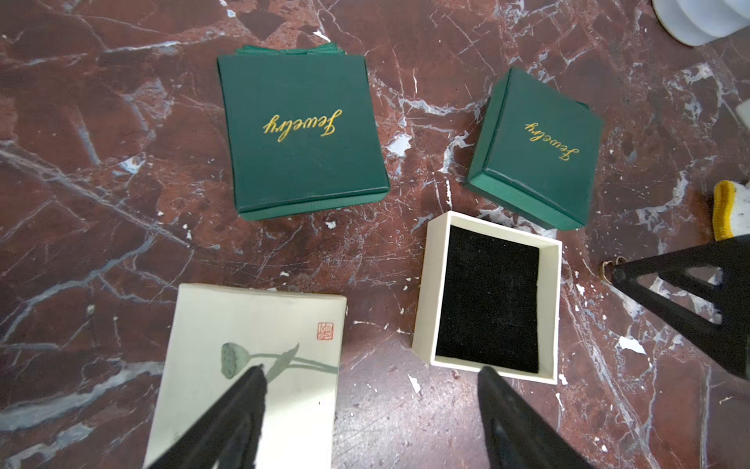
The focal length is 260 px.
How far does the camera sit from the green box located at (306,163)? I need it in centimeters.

14.6cm

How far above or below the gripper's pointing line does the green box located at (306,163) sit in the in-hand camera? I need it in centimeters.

up 5.5cm

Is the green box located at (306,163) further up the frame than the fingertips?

yes

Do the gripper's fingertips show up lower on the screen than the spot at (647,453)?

no

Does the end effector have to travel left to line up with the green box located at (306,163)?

yes

